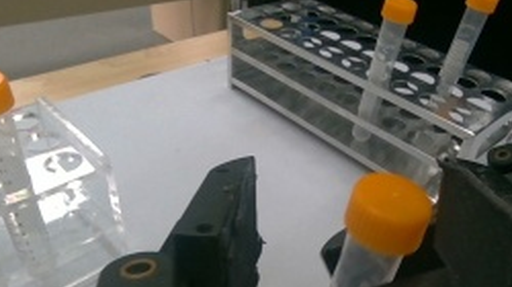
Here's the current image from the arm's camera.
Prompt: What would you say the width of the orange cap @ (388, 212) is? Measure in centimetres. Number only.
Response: 2

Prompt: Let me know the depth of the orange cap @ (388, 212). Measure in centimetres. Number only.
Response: 11

